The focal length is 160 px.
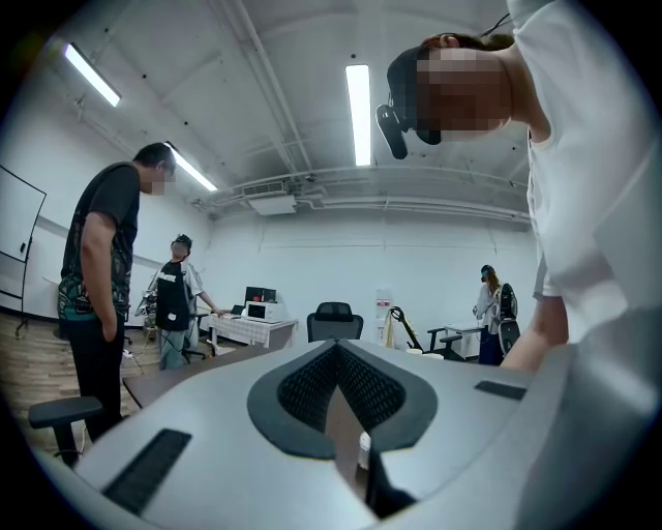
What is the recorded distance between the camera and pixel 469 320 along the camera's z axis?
223.3cm

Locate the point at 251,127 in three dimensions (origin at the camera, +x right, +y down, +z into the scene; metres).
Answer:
(-1.298, -2.144, 1.854)

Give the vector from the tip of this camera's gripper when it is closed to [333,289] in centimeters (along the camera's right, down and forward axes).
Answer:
(-1.0, 42.3, 266.9)

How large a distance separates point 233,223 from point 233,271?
4.414 ft

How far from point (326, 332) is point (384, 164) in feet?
10.523

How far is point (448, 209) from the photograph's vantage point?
241.6 cm

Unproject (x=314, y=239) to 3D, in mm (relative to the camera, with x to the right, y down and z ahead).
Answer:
(-377, -467, 3108)

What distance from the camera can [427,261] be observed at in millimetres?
2635

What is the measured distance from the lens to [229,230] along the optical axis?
3.580 meters

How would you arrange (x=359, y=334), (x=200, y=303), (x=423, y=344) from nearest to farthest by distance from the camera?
(x=359, y=334), (x=423, y=344), (x=200, y=303)

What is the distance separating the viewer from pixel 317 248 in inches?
119.96

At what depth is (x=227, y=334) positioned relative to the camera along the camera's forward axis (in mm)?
2906

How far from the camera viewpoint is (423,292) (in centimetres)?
251.1

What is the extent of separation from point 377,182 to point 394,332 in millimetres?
2907

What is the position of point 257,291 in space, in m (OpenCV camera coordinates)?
(-1.284, 0.480, 2.447)

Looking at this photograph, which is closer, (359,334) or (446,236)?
(359,334)

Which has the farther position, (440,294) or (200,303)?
(200,303)

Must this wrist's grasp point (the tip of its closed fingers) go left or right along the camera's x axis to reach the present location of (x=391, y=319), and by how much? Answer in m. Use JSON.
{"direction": "right", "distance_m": 0.693}

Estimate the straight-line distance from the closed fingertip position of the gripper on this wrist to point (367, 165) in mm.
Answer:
2266

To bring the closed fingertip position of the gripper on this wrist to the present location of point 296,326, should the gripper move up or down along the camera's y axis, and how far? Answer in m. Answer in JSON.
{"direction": "down", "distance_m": 1.113}

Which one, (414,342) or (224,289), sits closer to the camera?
(414,342)

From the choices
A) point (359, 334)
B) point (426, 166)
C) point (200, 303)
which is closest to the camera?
point (359, 334)

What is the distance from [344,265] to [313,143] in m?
2.244

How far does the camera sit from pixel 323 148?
2399mm

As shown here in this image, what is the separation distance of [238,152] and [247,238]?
1.869 m

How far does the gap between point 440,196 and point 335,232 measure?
229.9cm

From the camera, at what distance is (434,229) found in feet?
9.083
